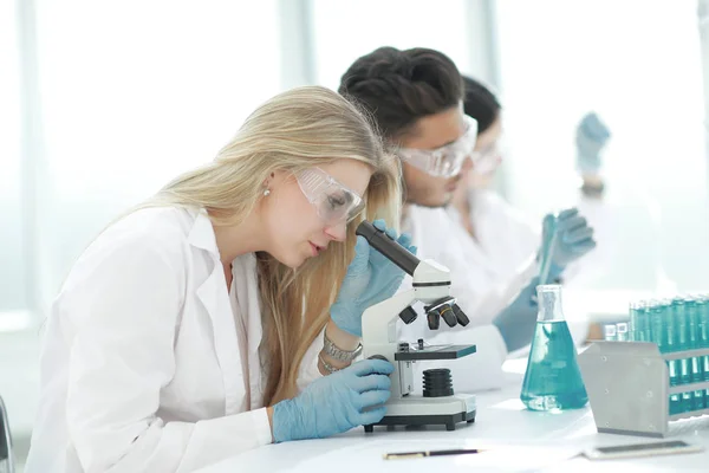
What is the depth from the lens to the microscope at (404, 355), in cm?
249.4
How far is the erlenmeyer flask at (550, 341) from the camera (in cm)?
254.4
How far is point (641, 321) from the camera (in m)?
2.375
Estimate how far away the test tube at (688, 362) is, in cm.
235.0
